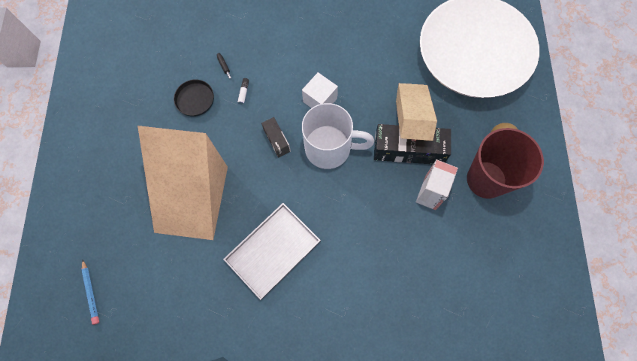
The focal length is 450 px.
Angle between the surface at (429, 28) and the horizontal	60°
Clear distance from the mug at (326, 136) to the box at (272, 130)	22 mm
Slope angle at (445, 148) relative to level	0°
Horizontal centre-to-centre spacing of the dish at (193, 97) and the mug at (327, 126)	234 mm
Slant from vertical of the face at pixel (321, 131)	89°
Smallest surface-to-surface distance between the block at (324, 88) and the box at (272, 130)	59 mm
